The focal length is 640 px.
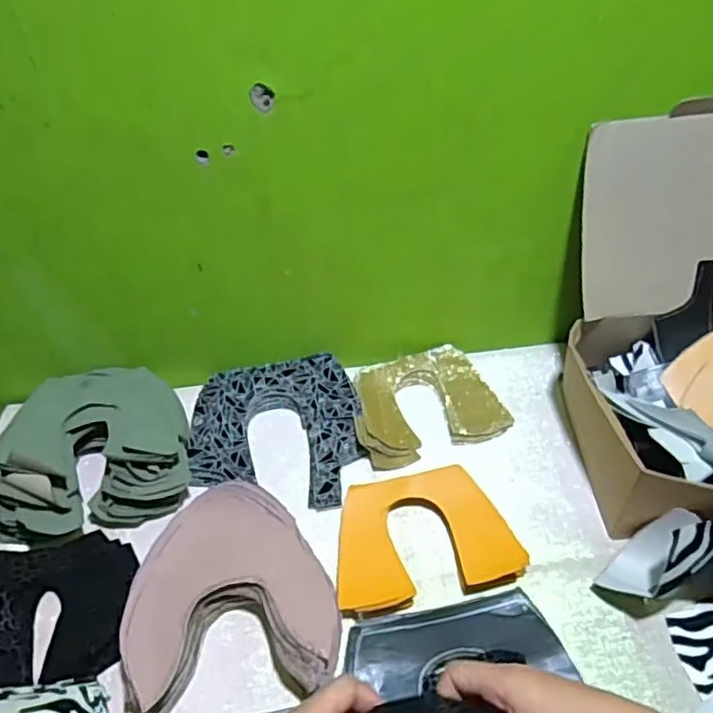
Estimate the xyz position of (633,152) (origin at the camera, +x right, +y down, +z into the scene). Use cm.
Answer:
(25.4, -18.7, 58.9)

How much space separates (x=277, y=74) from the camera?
1.746ft

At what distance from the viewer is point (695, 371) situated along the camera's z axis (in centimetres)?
64.2

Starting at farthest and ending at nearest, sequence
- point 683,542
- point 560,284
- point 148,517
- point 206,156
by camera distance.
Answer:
point 560,284 > point 148,517 > point 206,156 > point 683,542

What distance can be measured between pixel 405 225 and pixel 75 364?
0.400m

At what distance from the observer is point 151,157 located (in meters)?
0.564

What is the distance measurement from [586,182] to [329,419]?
353 millimetres

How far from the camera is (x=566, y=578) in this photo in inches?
22.78

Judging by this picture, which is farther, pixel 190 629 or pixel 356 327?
pixel 356 327

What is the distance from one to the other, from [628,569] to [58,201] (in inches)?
24.25

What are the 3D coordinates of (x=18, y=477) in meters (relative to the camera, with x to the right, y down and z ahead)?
(-0.314, 0.112, 0.596)

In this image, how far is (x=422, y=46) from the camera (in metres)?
0.528

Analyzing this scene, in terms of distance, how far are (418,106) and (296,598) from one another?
1.429 feet

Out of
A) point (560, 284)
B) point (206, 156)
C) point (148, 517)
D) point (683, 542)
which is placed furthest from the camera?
point (560, 284)

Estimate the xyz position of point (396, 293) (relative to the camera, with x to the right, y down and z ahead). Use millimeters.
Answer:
(44, -70, 711)

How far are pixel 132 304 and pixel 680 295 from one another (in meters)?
0.568

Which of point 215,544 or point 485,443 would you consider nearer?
point 215,544

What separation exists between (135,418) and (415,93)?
41.2 cm

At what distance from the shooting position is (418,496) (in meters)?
0.626

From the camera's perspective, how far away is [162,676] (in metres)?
0.497

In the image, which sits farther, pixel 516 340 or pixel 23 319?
pixel 516 340

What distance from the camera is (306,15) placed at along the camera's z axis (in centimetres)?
50.8

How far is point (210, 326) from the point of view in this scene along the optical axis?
719mm
